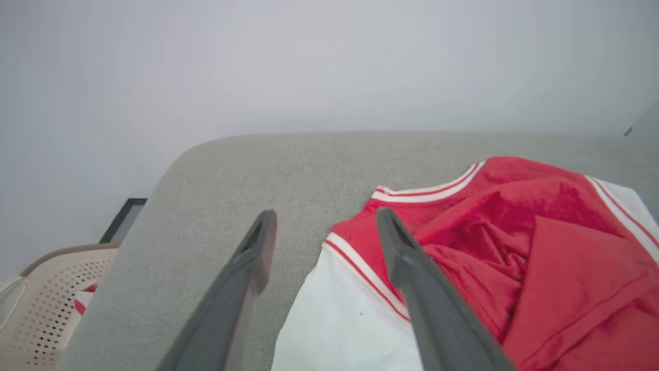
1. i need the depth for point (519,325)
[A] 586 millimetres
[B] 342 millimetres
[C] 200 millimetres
C
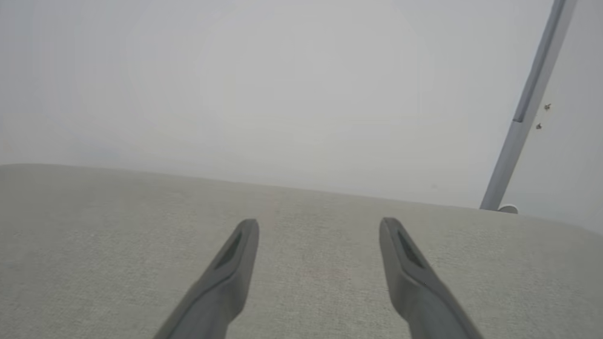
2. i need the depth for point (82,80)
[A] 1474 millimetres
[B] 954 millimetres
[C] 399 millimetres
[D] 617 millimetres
D
